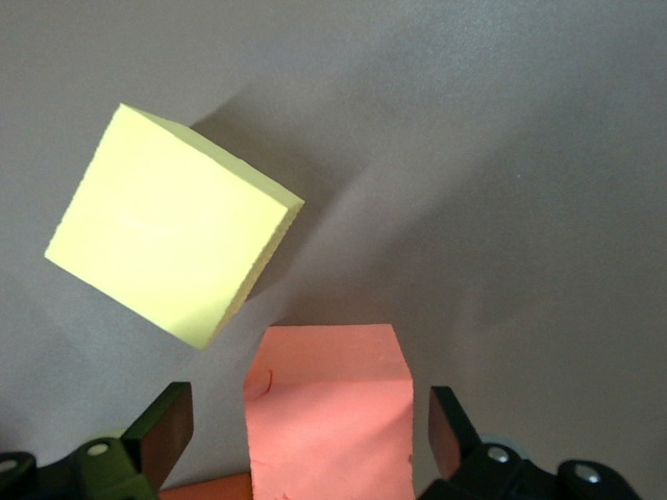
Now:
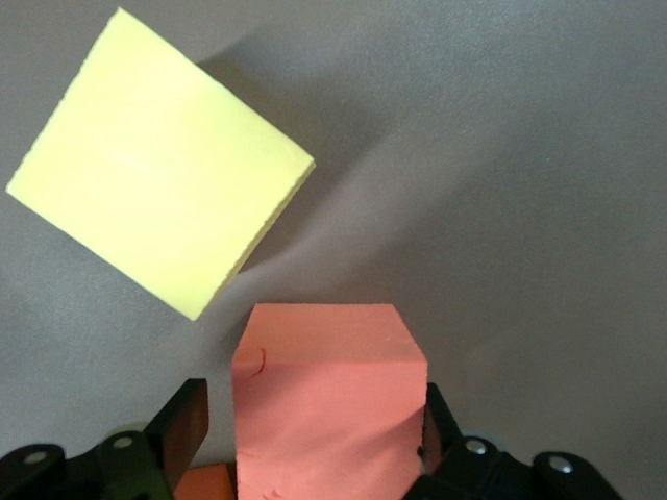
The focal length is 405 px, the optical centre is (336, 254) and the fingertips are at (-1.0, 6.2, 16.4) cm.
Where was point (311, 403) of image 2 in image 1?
[313, 417]
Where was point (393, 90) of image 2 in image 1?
[367, 128]
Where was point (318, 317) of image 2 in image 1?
[318, 337]
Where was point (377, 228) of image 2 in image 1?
[366, 252]
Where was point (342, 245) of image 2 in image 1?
[336, 269]
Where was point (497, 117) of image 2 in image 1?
[466, 142]
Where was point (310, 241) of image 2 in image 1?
[307, 268]
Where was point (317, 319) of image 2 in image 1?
[320, 340]
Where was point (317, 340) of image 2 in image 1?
[318, 361]
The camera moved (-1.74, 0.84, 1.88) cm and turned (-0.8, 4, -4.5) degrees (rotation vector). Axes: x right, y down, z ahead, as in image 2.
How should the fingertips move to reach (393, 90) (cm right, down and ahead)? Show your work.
Same point in image 1: (367, 128)
Lens distortion: small
With the camera's turn undone = (367, 128) rotated by (0.8, -4, 4.5) degrees = (349, 124)
Disparity in x = 349 - 393 = -44 px
Pixels from centre = 349 - 336 = 13 px
Depth = (focal length * move right - pixels from centre * move ahead) / disparity = (405 * (-1.74) - 13 * 1.88) / (-44) = (-704.7 - 24.44) / (-44) = -729.14 / (-44) = 16.6 cm
Right of the camera = (x - centre x) * depth / focal length = (393 - 336) * 16.6 / 405 = 2.3 cm
Down from the camera = (y - centre y) * depth / focal length = (90 - 254) * 16.6 / 405 = -6.7 cm
From the fingertips = (right, down, depth) - fingertips = (2.3, -6.7, 16.6) - (-1.0, 6.2, 16.4) = (3.3, -12.9, 0.2) cm
Between the fingers? no
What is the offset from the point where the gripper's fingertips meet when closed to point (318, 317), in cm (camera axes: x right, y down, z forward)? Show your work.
Same point in image 1: (318, 337)
Lens distortion: small
With the camera's turn undone = (318, 337) rotated by (0.8, -4, 4.5) degrees = (283, 329)
Disparity in x = 283 - 318 = -35 px
Pixels from centre = 283 - 336 = -53 px
Depth = (focal length * move right - pixels from centre * move ahead) / disparity = (405 * (-1.74) - (-53) * 1.88) / (-35) = (-704.7 - (-99.64)) / (-35) = -605.06 / (-35) = 17.3 cm
Right of the camera = (x - centre x) * depth / focal length = (318 - 336) * 17.3 / 405 = -0.8 cm
Down from the camera = (y - centre y) * depth / focal length = (317 - 254) * 17.3 / 405 = 2.7 cm
From the fingertips = (right, down, depth) - fingertips = (-0.8, 2.7, 17.3) - (-1.0, 6.2, 16.4) = (0.2, -3.5, 0.9) cm
Between the fingers? no
